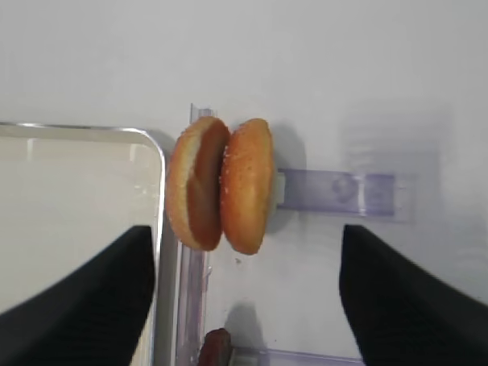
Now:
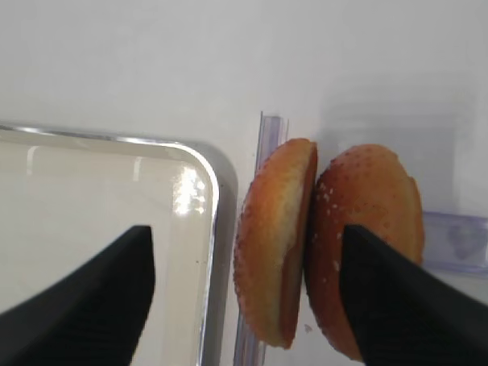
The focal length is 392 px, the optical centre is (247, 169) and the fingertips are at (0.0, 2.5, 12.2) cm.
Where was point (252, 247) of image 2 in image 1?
[170, 178]
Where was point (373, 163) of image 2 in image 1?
[249, 127]
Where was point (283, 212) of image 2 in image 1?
[186, 155]
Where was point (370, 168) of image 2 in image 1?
[246, 130]
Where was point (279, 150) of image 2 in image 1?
[193, 122]
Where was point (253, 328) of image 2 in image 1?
[174, 228]
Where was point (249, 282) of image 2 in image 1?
[170, 200]
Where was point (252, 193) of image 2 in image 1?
[174, 149]
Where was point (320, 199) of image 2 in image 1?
[223, 154]
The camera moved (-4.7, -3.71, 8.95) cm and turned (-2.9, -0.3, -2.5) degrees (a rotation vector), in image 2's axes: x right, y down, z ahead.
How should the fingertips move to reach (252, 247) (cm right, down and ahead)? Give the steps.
Same point in image 1: (170, 178)
Lens distortion: small
Corrected for the turn = (170, 178) rotated by (2.9, 0.3, 2.5) degrees = (172, 155)
Disparity in y = 155 - 247 = -92 px
Pixels from centre = 155 - 169 = -14 px
Depth = (focal length · move down - pixels from centre · move ahead) / disparity = (392 · (-3.71) - (-14) · 8.95) / (-92) = (-1454.32 - (-125.3)) / (-92) = -1329.02 / (-92) = 14.4 cm
Right of the camera = (x - centre x) · depth / focal length = (252 - 247) · 14.4 / 392 = 0.2 cm
Down from the camera = (y - centre y) · depth / focal length = (247 - 169) · 14.4 / 392 = 2.9 cm
Offset = (right, down, depth) - fingertips = (0.2, 2.9, 14.4) - (0.0, 2.5, 12.2) = (0.2, 0.4, 2.2) cm
Would the fingertips close on that exact spot? no
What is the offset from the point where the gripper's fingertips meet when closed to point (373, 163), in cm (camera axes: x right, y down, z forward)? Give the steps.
Same point in image 1: (249, 127)
Lens distortion: small
Corrected for the turn = (249, 127) rotated by (2.9, 0.3, 2.5) degrees = (253, 107)
Disparity in x = 253 - 373 = -120 px
Pixels from centre = 253 - 247 = 6 px
Depth = (focal length · move right - pixels from centre · move ahead) / disparity = (392 · (-4.7) - 6 · 8.95) / (-120) = (-1842.4 - 53.7) / (-120) = -1896.1 / (-120) = 15.8 cm
Right of the camera = (x - centre x) · depth / focal length = (373 - 247) · 15.8 / 392 = 5.1 cm
Down from the camera = (y - centre y) · depth / focal length = (163 - 169) · 15.8 / 392 = -0.2 cm
Offset = (right, down, depth) - fingertips = (5.1, -0.2, 15.8) - (0.0, 2.5, 12.2) = (5.1, -2.7, 3.6) cm
Would the fingertips close on that exact spot? no
